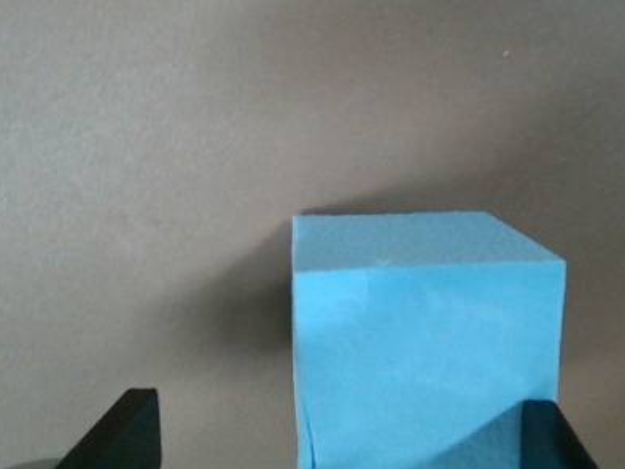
Relative to the jaws, the side-to-side position of the blue block located at (x=430, y=310) is 2.1 cm to the right.
In the end effector's frame, the blue block located at (x=430, y=310)'s up/down displacement from the approach line is 4.0 cm up.
